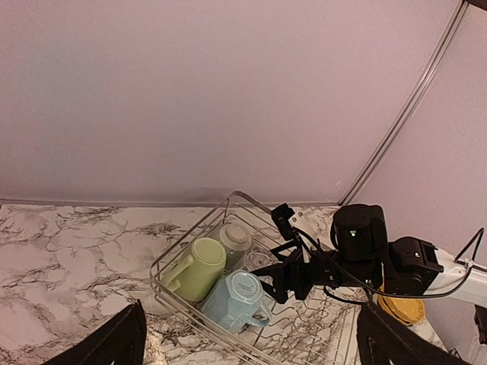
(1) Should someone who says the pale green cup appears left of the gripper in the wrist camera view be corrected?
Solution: no
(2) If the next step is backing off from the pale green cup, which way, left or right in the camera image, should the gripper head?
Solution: right
